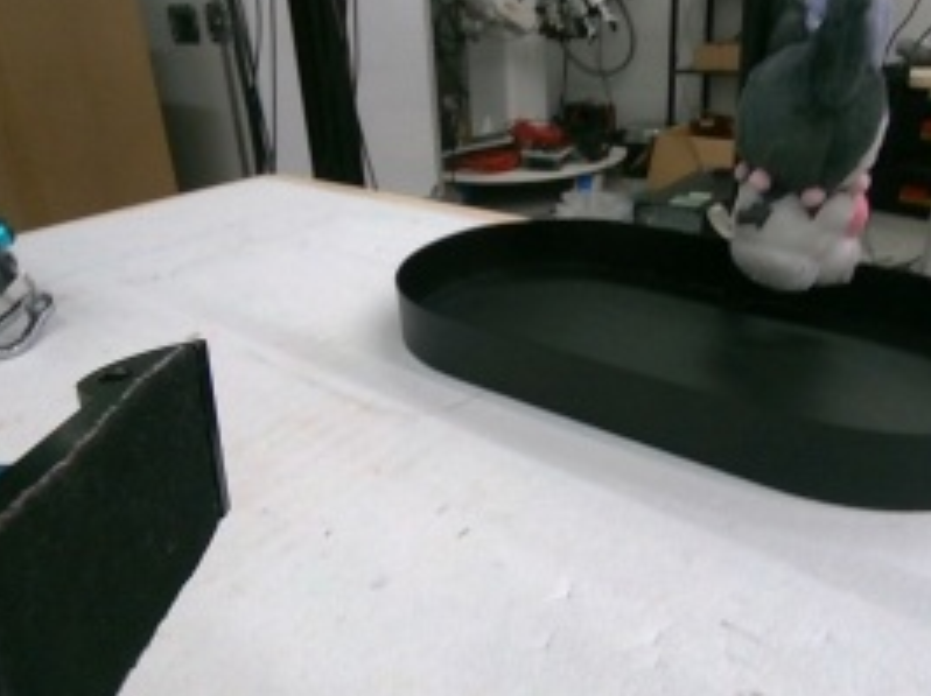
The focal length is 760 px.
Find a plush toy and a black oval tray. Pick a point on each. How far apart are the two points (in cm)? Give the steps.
Plush toy: at (813, 106), depth ≈ 29.7 cm
Black oval tray: at (607, 320), depth ≈ 39.0 cm
Offset in the image plane ≈ 10.6 cm
Depth offset = 39.0 − 29.7 = 9.3 cm
Straight-line distance = √(offset in the image plane² + depth offset²) = √(10.6² + 9.3²) = 14.1 cm
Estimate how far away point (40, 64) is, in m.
1.808
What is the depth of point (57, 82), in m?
1.851
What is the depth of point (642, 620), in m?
0.207
